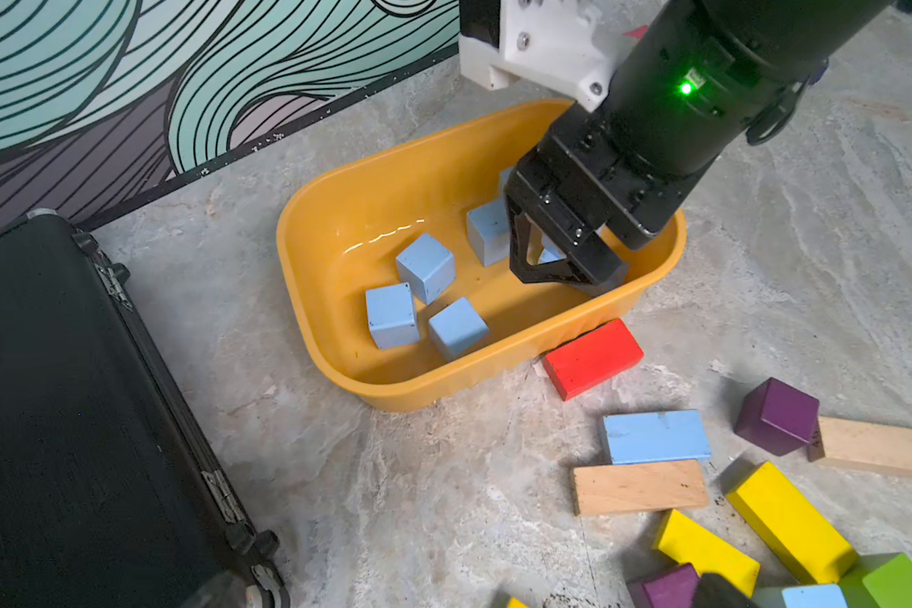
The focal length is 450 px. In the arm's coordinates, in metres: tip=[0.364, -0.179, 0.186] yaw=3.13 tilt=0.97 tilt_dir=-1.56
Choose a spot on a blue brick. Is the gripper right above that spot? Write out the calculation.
Blue brick: pixel (649, 435)
Spot straight below the gripper: (479, 591)
Offset right in the image ≈ 0.106 m
Offset up in the image ≈ 0.077 m
Image right, in the arm's axes = (cos(yaw), sin(yaw)) = (cos(3.13), sin(3.13)) = (-1.000, 0.012)
Image up, in the arm's axes = (-sin(yaw), cos(yaw)) = (-0.012, -1.000)
Move = offset right · image right + offset up · image up = 0.106 · (-1.000, 0.012) + 0.077 · (-0.012, -1.000) = (-0.107, -0.076) m
New position = tip + move = (0.364, -0.179) + (-0.107, -0.076) = (0.257, -0.255) m
Distance to move = √((-0.107)² + (-0.076)²) = 0.131 m
Lined up (within 0.02 m)? 0.131 ≥ 0.02, so no
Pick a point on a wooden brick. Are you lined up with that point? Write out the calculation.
Wooden brick: pixel (649, 486)
Spot straight below the gripper: (479, 591)
Offset right in the image ≈ 0.101 m
Offset up in the image ≈ 0.050 m
Image right, in the arm's axes = (cos(yaw), sin(yaw)) = (cos(3.13), sin(3.13)) = (-1.000, 0.012)
Image up, in the arm's axes = (-sin(yaw), cos(yaw)) = (-0.012, -1.000)
Move = offset right · image right + offset up · image up = 0.101 · (-1.000, 0.012) + 0.050 · (-0.012, -1.000) = (-0.102, -0.049) m
New position = tip + move = (0.364, -0.179) + (-0.102, -0.049) = (0.262, -0.228) m
Distance to move = √((-0.102)² + (-0.049)²) = 0.113 m
Lined up (within 0.02 m)? 0.113 ≥ 0.02, so no
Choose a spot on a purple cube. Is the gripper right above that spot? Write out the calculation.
Purple cube: pixel (778, 411)
Spot straight below the gripper: (479, 591)
Offset right in the image ≈ 0.179 m
Offset up in the image ≈ 0.086 m
Image right, in the arm's axes = (cos(yaw), sin(yaw)) = (cos(3.13), sin(3.13)) = (-1.000, 0.012)
Image up, in the arm's axes = (-sin(yaw), cos(yaw)) = (-0.012, -1.000)
Move = offset right · image right + offset up · image up = 0.179 · (-1.000, 0.012) + 0.086 · (-0.012, -1.000) = (-0.180, -0.084) m
New position = tip + move = (0.364, -0.179) + (-0.180, -0.084) = (0.184, -0.263) m
Distance to move = √((-0.180)² + (-0.084)²) = 0.199 m
Lined up (within 0.02 m)? 0.199 ≥ 0.02, so no
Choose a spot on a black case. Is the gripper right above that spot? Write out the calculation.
Black case: pixel (53, 561)
Spot straight below the gripper: (479, 591)
Offset right in the image ≈ -0.196 m
Offset up in the image ≈ 0.012 m
Image right, in the arm's axes = (cos(yaw), sin(yaw)) = (cos(3.13), sin(3.13)) = (-1.000, 0.012)
Image up, in the arm's axes = (-sin(yaw), cos(yaw)) = (-0.012, -1.000)
Move = offset right · image right + offset up · image up = -0.196 · (-1.000, 0.012) + 0.012 · (-0.012, -1.000) = (0.196, -0.014) m
New position = tip + move = (0.364, -0.179) + (0.196, -0.014) = (0.560, -0.193) m
Distance to move = √(0.196² + (-0.014)²) = 0.196 m
Lined up (within 0.02 m)? 0.196 ≥ 0.02, so no
